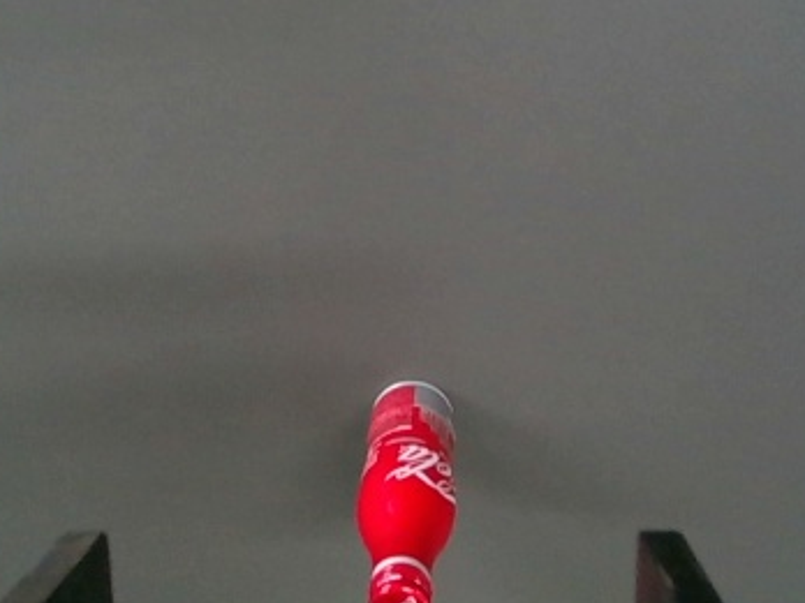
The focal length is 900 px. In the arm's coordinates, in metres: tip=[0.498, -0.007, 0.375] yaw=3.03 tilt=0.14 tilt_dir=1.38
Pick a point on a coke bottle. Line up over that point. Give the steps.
Coke bottle: at (405, 488)
Going straight down, the gripper lands at: (412, 158)
Gap right in the image ≈ -0.003 m
Gap up in the image ≈ -0.149 m
Image right, in the arm's axes = (cos(yaw), sin(yaw)) = (cos(3.03), sin(3.03)) = (-0.994, 0.111)
Image up, in the arm's axes = (-sin(yaw), cos(yaw)) = (-0.111, -0.994)
Move = gap right · image right + gap up · image up = -0.003 · (-0.994, 0.111) + (-0.149) · (-0.111, -0.994) = (0.020, 0.148) m
New position = tip + move = (0.498, -0.007) + (0.020, 0.148) = (0.518, 0.141) m
Distance to move = √(0.020² + 0.148²) = 0.149 m
Lined up to begin with (within 0.02 m)? 0.149 ≥ 0.02, so no
